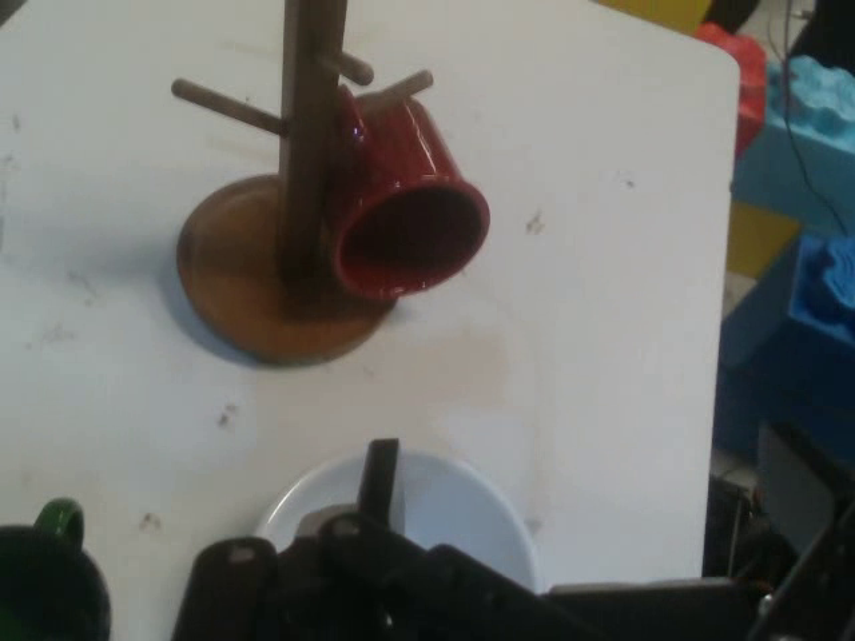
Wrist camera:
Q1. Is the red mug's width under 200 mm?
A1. yes

